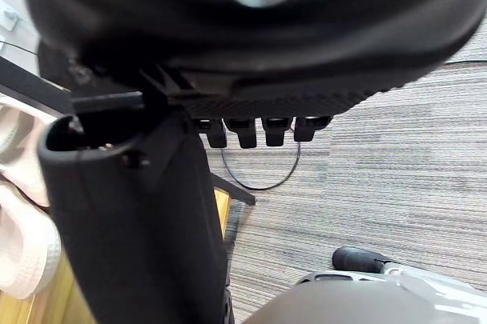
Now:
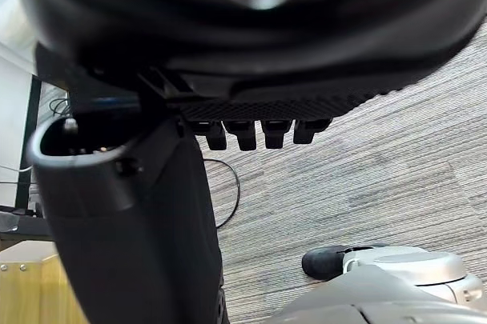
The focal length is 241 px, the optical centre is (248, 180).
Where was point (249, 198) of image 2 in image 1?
[304, 173]
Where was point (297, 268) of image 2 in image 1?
[326, 257]
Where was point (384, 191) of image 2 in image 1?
[452, 220]
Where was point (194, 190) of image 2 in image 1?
on the gripper
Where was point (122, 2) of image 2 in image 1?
on the gripper
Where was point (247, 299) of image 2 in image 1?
[266, 263]
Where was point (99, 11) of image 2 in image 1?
on the gripper
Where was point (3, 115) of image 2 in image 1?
hidden
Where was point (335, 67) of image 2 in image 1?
on the gripper
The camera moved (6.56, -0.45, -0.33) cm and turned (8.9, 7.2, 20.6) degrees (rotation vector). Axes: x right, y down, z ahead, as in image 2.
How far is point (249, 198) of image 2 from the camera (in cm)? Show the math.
Match in image 1: (304, 173)
Lens distortion: small
With the camera's turn undone = (304, 173) rotated by (-8.9, -7.2, -20.6) degrees = (274, 196)
Parallax in x = 274 - 249 = 25 px
Pixels from centre = 274 - 248 = 26 px
Depth = (focal length * move right - pixels from centre * move ahead) / parallax = (241 * 6.56 - 26 * (-0.33)) / 25 = (1580.96 - (-8.58)) / 25 = 1589.54 / 25 = 63.6 cm
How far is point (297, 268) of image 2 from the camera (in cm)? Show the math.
Match in image 1: (326, 257)
Lens distortion: small
With the camera's turn undone = (326, 257) rotated by (-8.9, -7.2, -20.6) degrees = (326, 268)
Parallax in x = 326 - 297 = 29 px
Pixels from centre = 326 - 248 = 78 px
Depth = (focal length * move right - pixels from centre * move ahead) / parallax = (241 * 6.56 - 78 * (-0.33)) / 29 = (1580.96 - (-25.74)) / 29 = 1606.7 / 29 = 55.4 cm
